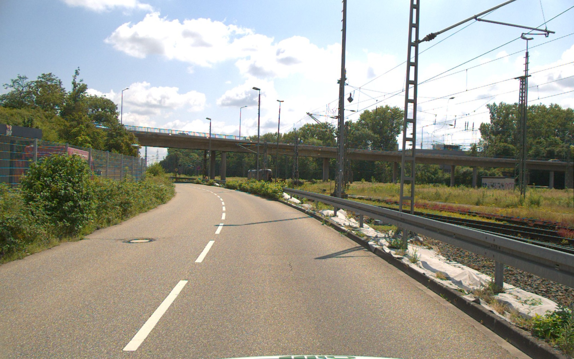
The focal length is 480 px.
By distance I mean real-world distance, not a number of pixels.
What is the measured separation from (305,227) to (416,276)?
745 centimetres

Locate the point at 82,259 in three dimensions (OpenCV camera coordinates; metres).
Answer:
(-3.84, 1.45, 8.87)

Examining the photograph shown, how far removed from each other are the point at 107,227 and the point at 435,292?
10660 millimetres

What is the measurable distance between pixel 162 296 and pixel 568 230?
50.7 feet

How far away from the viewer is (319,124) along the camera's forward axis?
45224mm

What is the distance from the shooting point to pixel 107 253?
948 cm

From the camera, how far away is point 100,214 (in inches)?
559

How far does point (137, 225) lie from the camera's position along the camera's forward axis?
15.2 m

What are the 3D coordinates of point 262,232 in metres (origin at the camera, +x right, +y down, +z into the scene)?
(-0.80, 1.48, 13.29)

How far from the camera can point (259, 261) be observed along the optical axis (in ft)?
28.7

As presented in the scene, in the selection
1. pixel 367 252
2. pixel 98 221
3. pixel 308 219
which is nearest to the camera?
pixel 367 252

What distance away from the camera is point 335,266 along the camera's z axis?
8.37 m

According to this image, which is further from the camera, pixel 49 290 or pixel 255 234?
pixel 255 234

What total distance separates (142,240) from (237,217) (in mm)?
6503

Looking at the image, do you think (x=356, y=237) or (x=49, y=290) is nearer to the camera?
(x=49, y=290)

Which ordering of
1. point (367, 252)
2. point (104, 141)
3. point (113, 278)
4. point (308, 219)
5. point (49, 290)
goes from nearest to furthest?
point (49, 290) < point (113, 278) < point (367, 252) < point (308, 219) < point (104, 141)

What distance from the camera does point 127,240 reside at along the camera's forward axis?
38.2 feet

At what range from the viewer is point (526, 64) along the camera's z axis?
3777 centimetres

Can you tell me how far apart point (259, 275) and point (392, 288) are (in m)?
2.04

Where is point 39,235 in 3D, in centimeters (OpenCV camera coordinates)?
(-519, 115, 994)

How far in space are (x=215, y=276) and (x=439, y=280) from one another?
3307 millimetres

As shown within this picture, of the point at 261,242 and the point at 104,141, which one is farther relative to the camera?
the point at 104,141

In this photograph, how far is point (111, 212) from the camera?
49.4ft
